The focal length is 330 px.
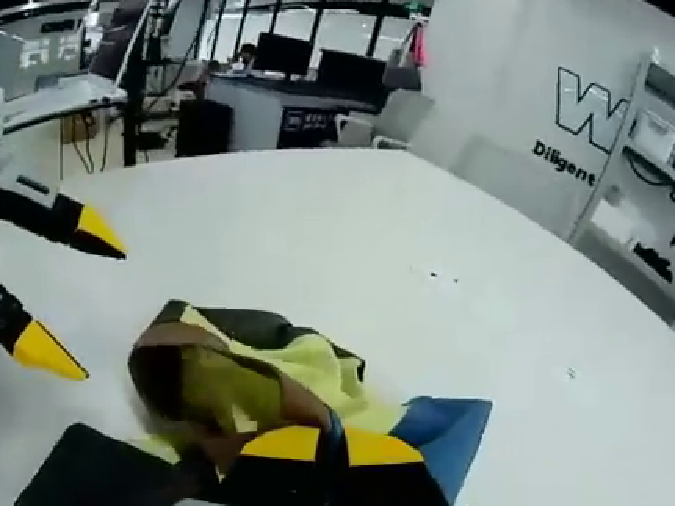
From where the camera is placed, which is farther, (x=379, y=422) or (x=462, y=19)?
(x=462, y=19)

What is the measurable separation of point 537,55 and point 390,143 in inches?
57.52

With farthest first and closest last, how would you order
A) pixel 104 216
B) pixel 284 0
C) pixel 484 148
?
pixel 284 0 > pixel 484 148 > pixel 104 216

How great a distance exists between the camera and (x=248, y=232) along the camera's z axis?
399 mm

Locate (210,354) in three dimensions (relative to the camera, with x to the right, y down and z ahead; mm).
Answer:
(-62, 50, 148)

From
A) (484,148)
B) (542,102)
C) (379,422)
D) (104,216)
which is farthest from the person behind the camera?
(542,102)

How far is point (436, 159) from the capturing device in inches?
91.45

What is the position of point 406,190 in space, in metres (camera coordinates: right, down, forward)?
(0.149, -0.136, 0.694)

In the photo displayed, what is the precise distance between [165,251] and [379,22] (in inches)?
150.92

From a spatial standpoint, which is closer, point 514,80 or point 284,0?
point 514,80

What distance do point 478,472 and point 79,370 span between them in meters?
0.280

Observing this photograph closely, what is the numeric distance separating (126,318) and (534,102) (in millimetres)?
2697

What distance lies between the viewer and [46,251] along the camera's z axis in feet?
0.890

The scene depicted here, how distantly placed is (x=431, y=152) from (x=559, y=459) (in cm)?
231.6

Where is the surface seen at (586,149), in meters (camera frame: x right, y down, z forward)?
(1.807, -0.784, 1.813)

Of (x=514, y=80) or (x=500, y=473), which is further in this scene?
(x=514, y=80)

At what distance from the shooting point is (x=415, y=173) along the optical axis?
0.852 meters

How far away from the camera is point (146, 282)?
281 millimetres

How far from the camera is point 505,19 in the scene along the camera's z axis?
5.825ft

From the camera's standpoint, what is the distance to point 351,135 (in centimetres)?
225.1

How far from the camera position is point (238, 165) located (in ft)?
1.951

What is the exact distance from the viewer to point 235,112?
7.402 ft

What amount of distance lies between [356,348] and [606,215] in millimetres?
1870
